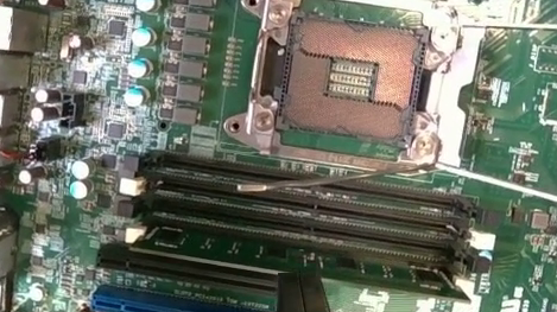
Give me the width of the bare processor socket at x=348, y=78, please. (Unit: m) In reality, the bare processor socket at x=348, y=78 is 0.057 m wide.
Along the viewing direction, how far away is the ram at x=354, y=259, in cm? The ram at x=354, y=259 is at a depth of 20.6 cm.
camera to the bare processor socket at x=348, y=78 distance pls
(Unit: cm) The depth of the bare processor socket at x=348, y=78 is 20.5 cm.
